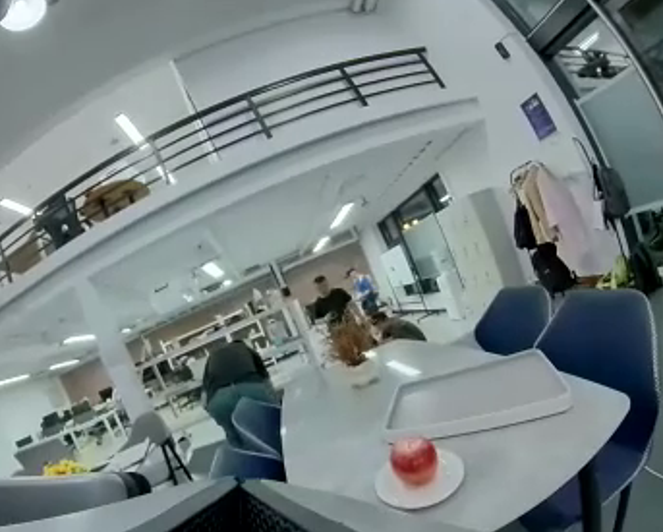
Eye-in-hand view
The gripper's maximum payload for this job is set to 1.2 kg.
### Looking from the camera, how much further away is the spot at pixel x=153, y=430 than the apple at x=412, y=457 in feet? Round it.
3 feet

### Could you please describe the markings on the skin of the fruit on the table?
The fruit's red skin has paler, uneven streaks and patches.

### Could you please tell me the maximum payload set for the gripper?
The gripper's maximum payload is set to 1.2 kg.

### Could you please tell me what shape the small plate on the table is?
The small plate is round.

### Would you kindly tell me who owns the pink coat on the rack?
Sorry, the photo can't tell me.

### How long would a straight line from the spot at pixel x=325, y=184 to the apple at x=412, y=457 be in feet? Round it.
14 feet

